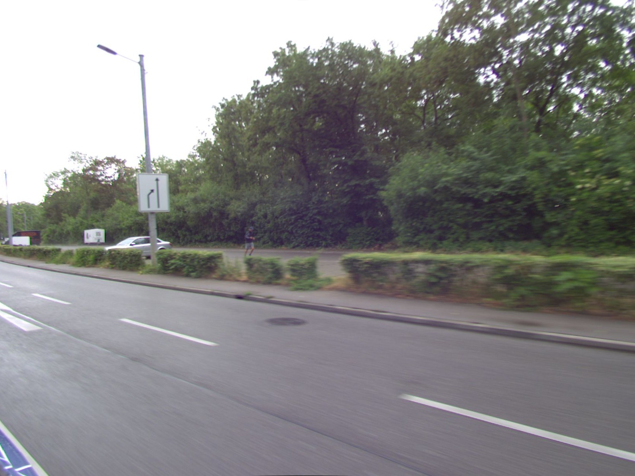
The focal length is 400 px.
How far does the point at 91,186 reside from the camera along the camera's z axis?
78.0 m

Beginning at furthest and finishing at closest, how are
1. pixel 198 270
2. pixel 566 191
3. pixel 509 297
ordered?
pixel 566 191, pixel 198 270, pixel 509 297

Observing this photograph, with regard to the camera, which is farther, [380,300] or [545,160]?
[545,160]

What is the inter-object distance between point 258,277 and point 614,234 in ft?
48.6

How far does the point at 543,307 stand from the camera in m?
7.17

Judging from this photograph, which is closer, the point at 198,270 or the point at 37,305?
the point at 37,305

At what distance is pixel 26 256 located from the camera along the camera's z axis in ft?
106

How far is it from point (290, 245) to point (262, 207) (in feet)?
18.2

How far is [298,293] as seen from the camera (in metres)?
10.1

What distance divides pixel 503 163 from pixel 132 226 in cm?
5056

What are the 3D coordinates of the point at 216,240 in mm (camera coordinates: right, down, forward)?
(-11566, 338, 45011)

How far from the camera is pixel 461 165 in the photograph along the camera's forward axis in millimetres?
20479

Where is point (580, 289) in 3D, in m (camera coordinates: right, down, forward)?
(4.51, 0.86, 6.95)

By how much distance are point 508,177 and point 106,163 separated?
77.1m

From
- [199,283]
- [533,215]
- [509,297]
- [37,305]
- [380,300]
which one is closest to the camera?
[509,297]

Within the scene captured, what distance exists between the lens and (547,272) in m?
7.41

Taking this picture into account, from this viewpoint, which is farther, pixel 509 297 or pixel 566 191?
pixel 566 191

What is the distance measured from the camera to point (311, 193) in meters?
34.6

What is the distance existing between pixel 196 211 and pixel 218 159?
6135mm

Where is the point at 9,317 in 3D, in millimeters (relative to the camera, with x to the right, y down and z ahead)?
(-6176, 1554, 7756)

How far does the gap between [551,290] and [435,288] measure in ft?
7.03

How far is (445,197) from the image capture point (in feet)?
68.3

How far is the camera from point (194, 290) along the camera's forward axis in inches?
450
